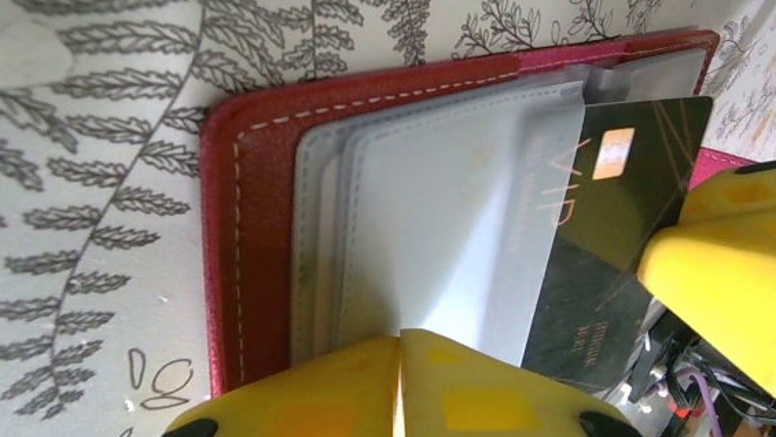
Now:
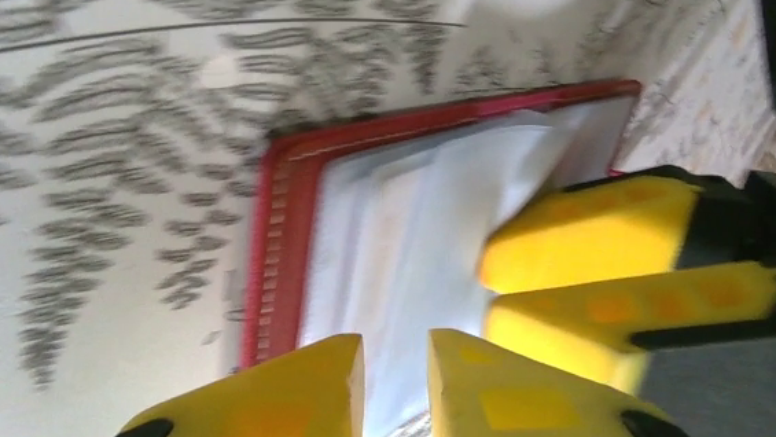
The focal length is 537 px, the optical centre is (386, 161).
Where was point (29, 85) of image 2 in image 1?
out of view
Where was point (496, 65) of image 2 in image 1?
[519, 15]
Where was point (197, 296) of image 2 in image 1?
[83, 394]
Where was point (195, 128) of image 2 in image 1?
[1, 156]
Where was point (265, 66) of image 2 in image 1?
[119, 41]
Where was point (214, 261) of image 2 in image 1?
[101, 344]
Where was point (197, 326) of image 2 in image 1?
[95, 431]
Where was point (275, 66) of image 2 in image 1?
[139, 39]
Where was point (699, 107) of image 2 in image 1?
[772, 53]
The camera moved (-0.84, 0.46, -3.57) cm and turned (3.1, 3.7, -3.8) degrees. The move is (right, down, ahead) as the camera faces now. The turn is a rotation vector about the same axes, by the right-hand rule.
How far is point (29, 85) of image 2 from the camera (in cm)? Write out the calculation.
Same point in image 1: out of view, so can't triangulate
Estimated depth ≈ 6.2 cm
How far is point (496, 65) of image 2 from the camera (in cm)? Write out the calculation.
Same point in image 1: (519, 15)
Lens distortion: small
With the camera's turn undone = (519, 15) rotated by (-3.1, -3.7, 3.8) degrees = (489, 55)
Disparity in y = 55 − 65 = -10 px
Pixels from centre = 55 − 161 = -106 px
Depth = (focal length × move down − pixels from centre × move ahead) ÷ disparity = (537 × 0.46 − (-106) × (-3.57)) ÷ (-10) = (247.02 − 378.42) ÷ (-10) = -131.4 ÷ (-10) = 13.1 cm
